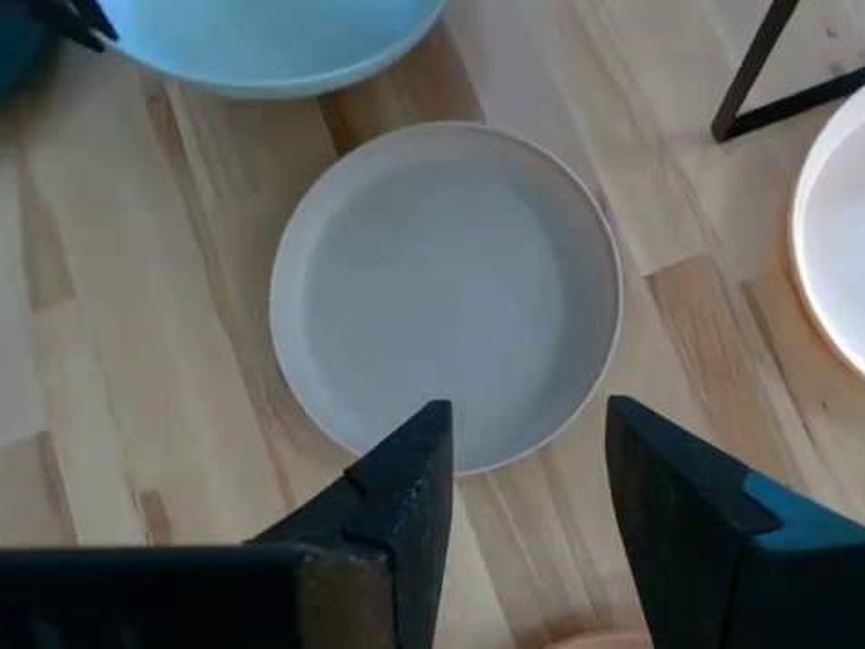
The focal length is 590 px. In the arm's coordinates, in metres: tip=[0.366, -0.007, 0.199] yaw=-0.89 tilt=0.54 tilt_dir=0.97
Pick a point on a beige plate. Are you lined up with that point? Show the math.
Beige plate: pixel (449, 293)
Going straight down, the gripper lands at: (562, 421)
Gap right in the image ≈ -0.060 m
Gap up in the image ≈ 0.069 m
Image right, in the arm's axes = (cos(yaw), sin(yaw)) = (cos(-0.89), sin(-0.89)) = (0.629, -0.777)
Image up, in the arm's axes = (-sin(yaw), cos(yaw)) = (0.777, 0.629)
Move = gap right · image right + gap up · image up = -0.060 · (0.629, -0.777) + 0.069 · (0.777, 0.629) = (0.016, 0.090) m
New position = tip + move = (0.366, -0.007) + (0.016, 0.090) = (0.382, 0.083) m
Distance to move = √(0.016² + 0.090²) = 0.091 m
Lined up (within 0.02 m)? 0.091 ≥ 0.02, so no
